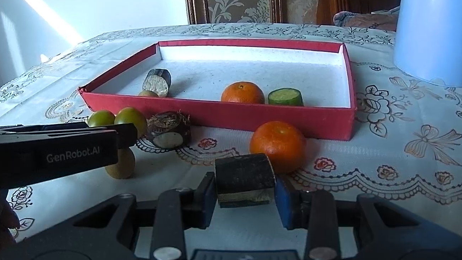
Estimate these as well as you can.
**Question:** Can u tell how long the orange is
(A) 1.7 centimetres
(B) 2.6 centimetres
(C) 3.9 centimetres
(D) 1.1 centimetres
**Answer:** C

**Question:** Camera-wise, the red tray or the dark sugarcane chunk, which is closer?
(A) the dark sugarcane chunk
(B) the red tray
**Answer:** A

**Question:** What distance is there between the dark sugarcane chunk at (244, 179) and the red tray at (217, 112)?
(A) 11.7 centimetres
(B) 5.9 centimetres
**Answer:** A

